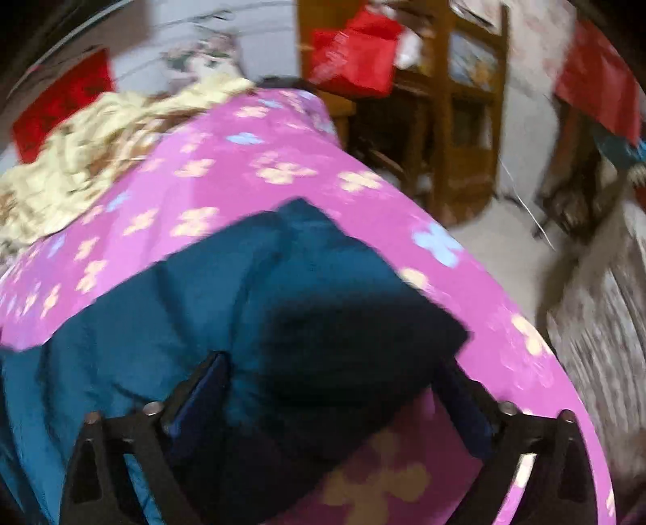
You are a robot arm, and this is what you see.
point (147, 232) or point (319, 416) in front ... point (319, 416)
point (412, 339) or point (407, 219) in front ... point (412, 339)
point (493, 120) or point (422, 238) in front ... point (422, 238)
